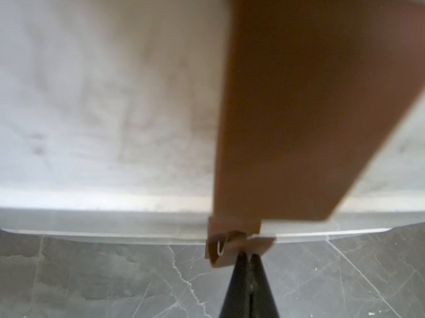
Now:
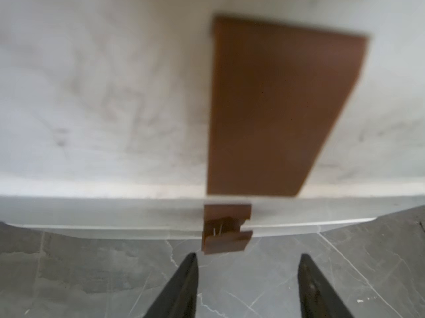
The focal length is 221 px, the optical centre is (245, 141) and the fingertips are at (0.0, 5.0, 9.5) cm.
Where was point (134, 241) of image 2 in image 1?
[135, 245]
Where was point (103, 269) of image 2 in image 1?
[103, 275]
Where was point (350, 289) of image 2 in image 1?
[361, 301]
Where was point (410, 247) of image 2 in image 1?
[424, 257]
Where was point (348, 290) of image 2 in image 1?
[359, 302]
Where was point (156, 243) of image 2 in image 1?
[158, 249]
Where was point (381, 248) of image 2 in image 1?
[393, 258]
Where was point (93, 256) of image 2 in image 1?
[93, 260]
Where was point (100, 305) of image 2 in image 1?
[100, 312]
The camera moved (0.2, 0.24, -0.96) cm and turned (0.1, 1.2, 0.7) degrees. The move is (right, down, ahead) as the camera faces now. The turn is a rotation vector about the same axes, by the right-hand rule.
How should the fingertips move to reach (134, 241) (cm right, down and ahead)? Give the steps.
Match in image 1: (135, 245)
Lens distortion: small
Corrected for the turn = (135, 245) rotated by (-0.1, -1.2, -0.7) degrees = (130, 248)
Shift in y = 248 - 241 = 7 px, too small to triangulate
Depth ~ 20.2 cm
Right of the camera ~ -10.1 cm
Down from the camera ~ 8.6 cm
Offset = (right, down, depth) - fingertips = (-10.1, 8.6, 20.2) - (0.0, 5.0, 9.5) = (-10.1, 3.6, 10.7) cm
Between the fingers? no
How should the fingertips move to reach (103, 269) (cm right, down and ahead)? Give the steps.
Match in image 1: (103, 275)
Lens distortion: small
Corrected for the turn = (103, 275) rotated by (-0.1, -1.2, -0.7) degrees = (98, 279)
Shift in y = 279 - 269 = 10 px
Pixels from centre = 279 - 141 = 138 px
Depth = (focal length * move down - pixels from centre * move ahead) / shift = (221 * 0.24 - 138 * (-0.96)) / 10 = (53.04 - (-132.48)) / 10 = 185.52 / 10 = 18.6 cm
Right of the camera ~ -12.0 cm
Down from the camera ~ 10.2 cm
Offset = (right, down, depth) - fingertips = (-12.0, 10.2, 18.6) - (0.0, 5.0, 9.5) = (-12.0, 5.2, 9.1) cm
Between the fingers? no
